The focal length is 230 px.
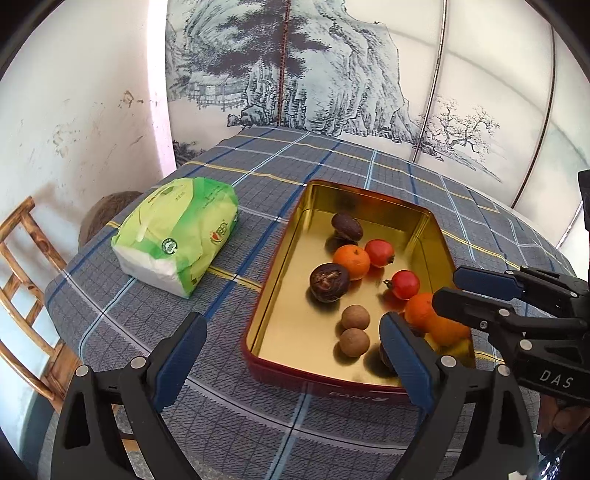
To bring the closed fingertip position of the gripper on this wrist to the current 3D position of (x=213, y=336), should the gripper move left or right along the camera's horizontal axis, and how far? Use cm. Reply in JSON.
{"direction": "left", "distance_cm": 6.8}

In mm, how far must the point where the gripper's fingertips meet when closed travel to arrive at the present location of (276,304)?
76

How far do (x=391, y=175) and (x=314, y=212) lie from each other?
267 millimetres

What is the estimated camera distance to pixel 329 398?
14.5cm

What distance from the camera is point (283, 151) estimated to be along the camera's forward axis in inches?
19.25

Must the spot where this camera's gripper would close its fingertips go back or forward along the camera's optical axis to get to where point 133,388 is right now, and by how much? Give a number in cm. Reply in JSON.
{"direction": "back", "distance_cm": 8.1}

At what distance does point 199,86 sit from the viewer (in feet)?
2.06

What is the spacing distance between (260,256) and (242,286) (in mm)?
44

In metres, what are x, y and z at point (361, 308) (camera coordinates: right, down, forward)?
(0.058, 0.048, 0.182)

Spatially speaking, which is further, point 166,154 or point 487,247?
point 166,154

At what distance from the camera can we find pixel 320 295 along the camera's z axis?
0.653ft

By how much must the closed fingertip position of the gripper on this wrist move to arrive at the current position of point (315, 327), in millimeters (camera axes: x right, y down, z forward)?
(19, 32, 60)

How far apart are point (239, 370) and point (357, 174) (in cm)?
40.9

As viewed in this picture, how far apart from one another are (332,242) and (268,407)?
0.634 feet

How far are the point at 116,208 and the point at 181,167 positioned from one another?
0.49 m

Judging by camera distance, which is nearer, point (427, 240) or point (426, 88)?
point (427, 240)

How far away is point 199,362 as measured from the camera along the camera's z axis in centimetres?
15.5

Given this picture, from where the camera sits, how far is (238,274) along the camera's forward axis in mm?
226

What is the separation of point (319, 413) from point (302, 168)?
0.40 m

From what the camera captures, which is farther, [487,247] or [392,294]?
[487,247]

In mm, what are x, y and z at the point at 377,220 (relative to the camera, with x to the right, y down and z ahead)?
(117, -42, 299)

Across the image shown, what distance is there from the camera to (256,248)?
25.4 cm

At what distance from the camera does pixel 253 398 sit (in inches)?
5.55

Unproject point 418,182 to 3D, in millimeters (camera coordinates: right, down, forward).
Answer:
(294, -161, 458)

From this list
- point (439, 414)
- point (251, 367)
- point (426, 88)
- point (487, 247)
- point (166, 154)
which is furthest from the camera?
point (166, 154)

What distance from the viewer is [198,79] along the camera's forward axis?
607 mm

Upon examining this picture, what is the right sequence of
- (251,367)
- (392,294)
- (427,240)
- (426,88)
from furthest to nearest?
(426,88)
(427,240)
(392,294)
(251,367)
